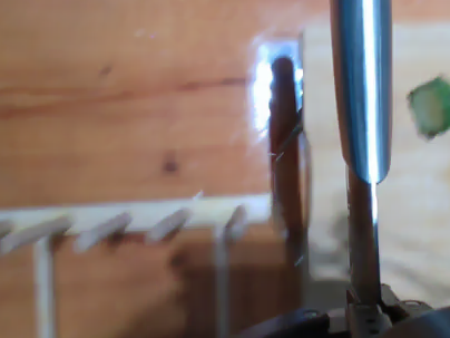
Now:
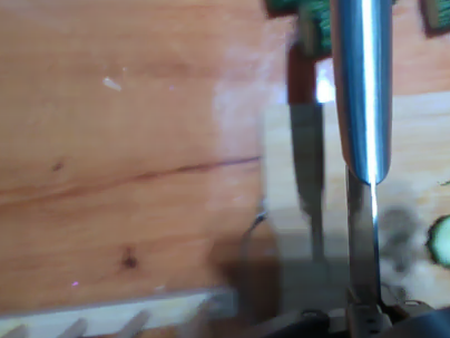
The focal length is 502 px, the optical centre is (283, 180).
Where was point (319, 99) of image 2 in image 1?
hidden
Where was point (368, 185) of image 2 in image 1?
moved
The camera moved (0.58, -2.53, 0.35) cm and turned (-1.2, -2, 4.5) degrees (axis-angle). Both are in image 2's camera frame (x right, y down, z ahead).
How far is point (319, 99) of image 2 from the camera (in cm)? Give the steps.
Match in image 1: hidden, so can't triangulate
Depth by eye ≈ 37.3 cm
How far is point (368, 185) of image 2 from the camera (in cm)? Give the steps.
Match in image 1: it moved, so can't triangulate
Depth by eye ≈ 17.7 cm
